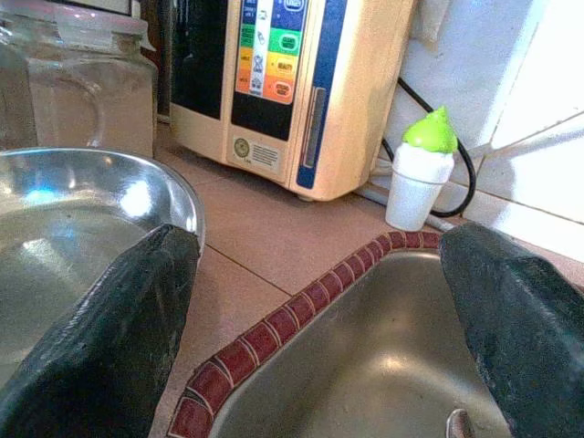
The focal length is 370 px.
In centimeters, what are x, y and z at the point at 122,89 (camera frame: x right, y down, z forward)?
(-15.1, -11.1, 32.4)

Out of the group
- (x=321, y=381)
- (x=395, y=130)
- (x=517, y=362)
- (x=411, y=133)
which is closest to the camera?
(x=517, y=362)

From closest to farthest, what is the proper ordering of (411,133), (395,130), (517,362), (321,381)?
(517,362), (321,381), (411,133), (395,130)

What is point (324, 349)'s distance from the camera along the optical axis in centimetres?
27.3

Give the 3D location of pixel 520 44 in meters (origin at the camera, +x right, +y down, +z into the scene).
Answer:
(0.222, -0.164, 0.351)

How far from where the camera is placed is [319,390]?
0.297 metres

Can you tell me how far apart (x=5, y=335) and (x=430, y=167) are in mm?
312

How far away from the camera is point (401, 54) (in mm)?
360

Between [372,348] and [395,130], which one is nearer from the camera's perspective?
[372,348]

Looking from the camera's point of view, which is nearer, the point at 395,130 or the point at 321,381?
the point at 321,381

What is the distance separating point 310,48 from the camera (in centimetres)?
29.7

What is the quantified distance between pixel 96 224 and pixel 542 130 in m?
0.384

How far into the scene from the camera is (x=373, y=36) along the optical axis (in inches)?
11.45

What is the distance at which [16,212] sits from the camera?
8.46 inches

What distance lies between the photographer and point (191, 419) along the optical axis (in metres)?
0.155

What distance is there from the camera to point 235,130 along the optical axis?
0.361 metres

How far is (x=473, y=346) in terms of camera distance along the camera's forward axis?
0.083m

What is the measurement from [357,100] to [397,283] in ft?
0.551

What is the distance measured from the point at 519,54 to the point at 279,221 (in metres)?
0.285

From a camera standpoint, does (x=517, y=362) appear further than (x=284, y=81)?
No

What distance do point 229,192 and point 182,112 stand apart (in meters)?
0.110

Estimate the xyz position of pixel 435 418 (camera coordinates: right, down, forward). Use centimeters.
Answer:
(13.3, 18.9, 33.6)

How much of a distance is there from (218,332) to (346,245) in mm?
146
